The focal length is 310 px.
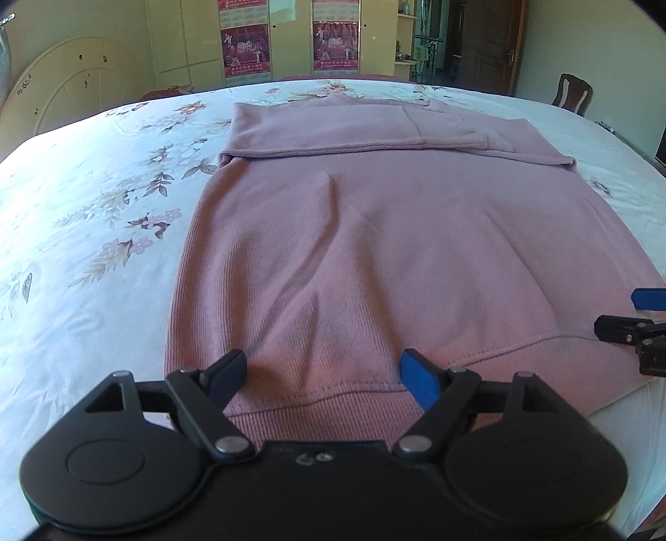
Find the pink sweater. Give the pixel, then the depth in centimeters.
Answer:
(375,250), 21.1 centimeters

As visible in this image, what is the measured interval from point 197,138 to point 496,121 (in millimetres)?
506

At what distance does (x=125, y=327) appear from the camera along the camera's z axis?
168 millimetres

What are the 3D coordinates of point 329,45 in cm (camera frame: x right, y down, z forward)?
(3.5, -197.6, 203.9)

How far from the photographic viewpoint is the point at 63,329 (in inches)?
6.40

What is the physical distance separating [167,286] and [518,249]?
0.261 m

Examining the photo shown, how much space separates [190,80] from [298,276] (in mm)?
2720

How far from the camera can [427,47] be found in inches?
133.33

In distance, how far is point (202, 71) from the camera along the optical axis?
1985mm

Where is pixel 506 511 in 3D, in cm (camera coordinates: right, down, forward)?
(3.2, 4.0, 3.6)

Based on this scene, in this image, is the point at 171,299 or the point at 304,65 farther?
the point at 304,65

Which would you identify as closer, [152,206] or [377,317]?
[377,317]

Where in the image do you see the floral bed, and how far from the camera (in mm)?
(83, 208), 271 mm

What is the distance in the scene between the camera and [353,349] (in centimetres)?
15.8

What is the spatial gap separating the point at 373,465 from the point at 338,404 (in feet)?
0.280

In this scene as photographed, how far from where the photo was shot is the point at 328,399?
13.8 cm

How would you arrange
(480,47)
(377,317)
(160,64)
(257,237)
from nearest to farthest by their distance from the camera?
(377,317)
(257,237)
(160,64)
(480,47)

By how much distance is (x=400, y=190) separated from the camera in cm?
26.6

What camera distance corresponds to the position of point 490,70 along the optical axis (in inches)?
92.81
